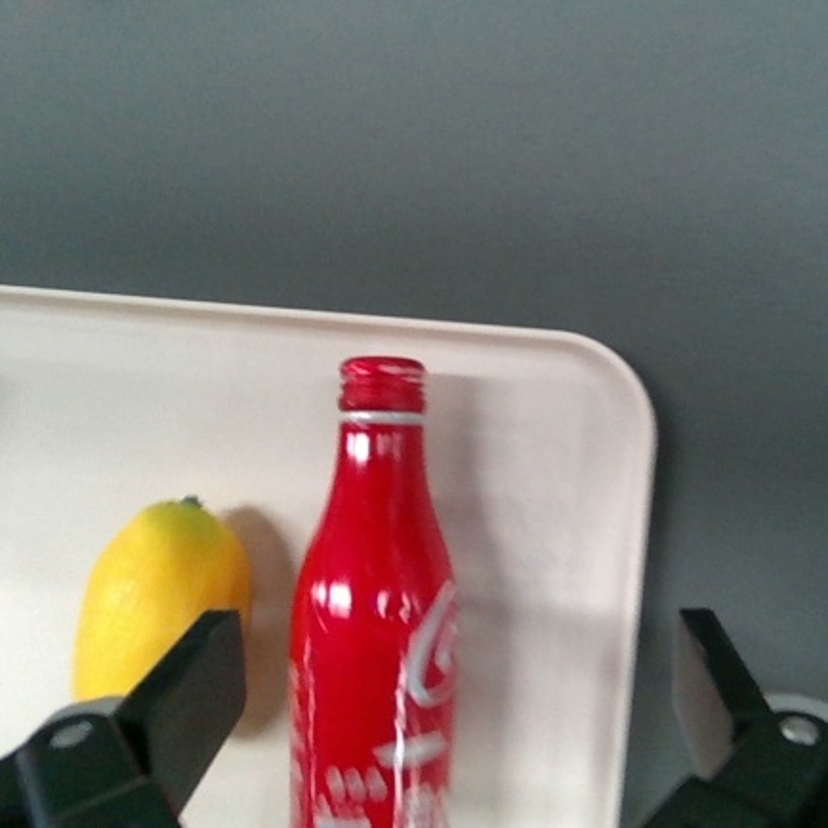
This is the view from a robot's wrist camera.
**Question:** Current distance from fingertips to the lemon?
**Answer:** 13.4 centimetres

**Question:** What's the remaining forward stroke to the bottle?
**Answer:** 6.0 centimetres

**Question:** gripper to the bottle: go left or go right?
**Answer:** left

